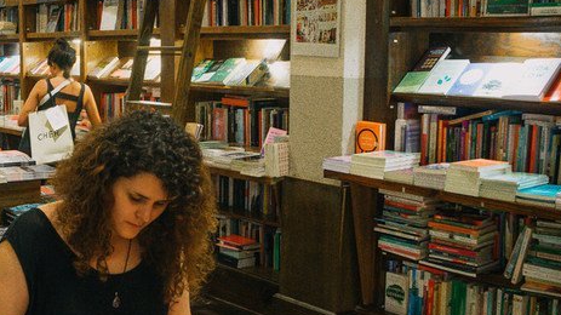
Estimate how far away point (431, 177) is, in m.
3.521
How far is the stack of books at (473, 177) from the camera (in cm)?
337.9
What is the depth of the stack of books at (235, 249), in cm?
500.8
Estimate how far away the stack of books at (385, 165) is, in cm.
376.8
